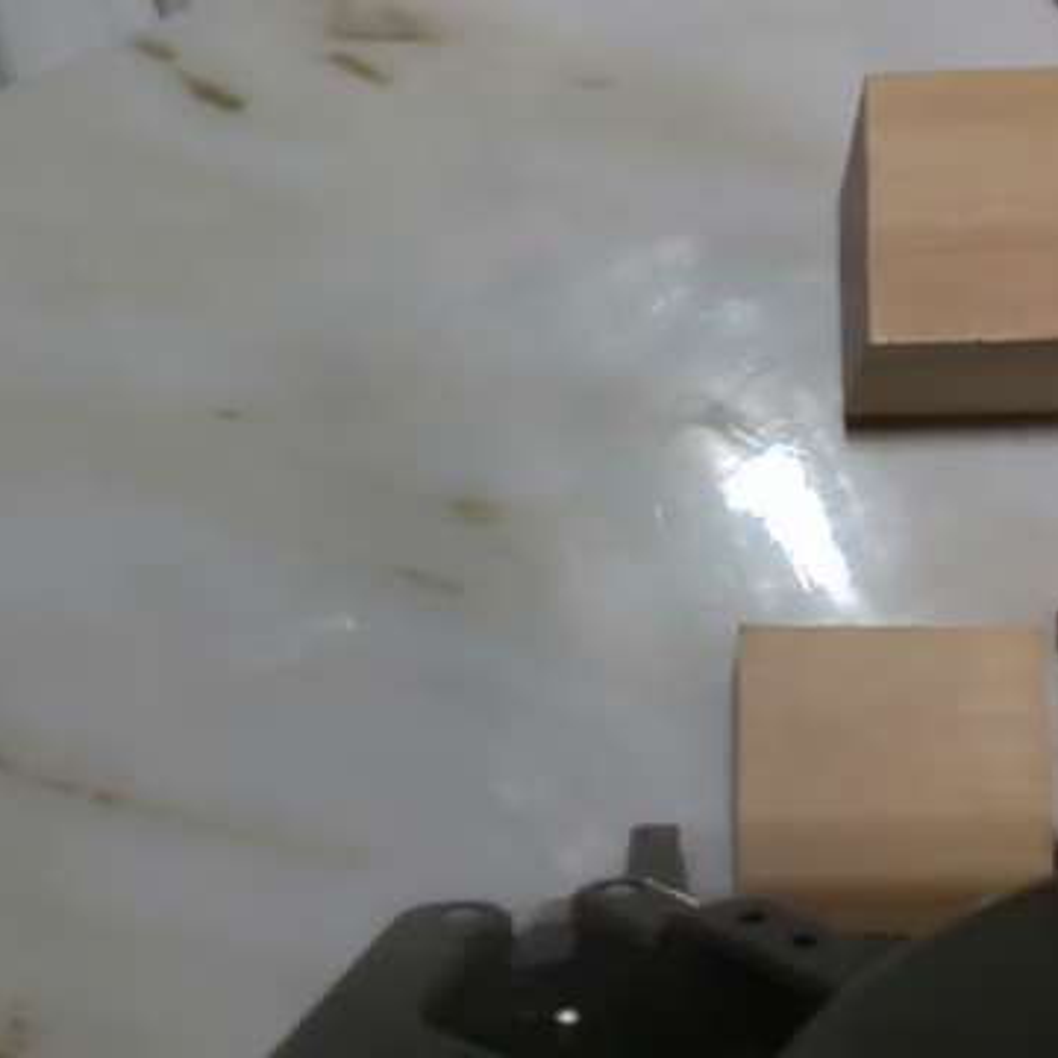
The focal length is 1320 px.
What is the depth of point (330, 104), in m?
0.284
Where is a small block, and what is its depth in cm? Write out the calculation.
Pixel: (1009, 248)
Edges: (1000, 71), (1010, 411)
Span in pixels = √((1010 - 1000)² + (411 - 71)²) = 340 px
Actual span ≈ 6.3 cm
Distance from the camera = focal length × actual span / span in pixels = 1320 × 6.3 / 340 = 24.5 cm
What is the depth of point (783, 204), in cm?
27.7
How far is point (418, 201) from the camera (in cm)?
28.0
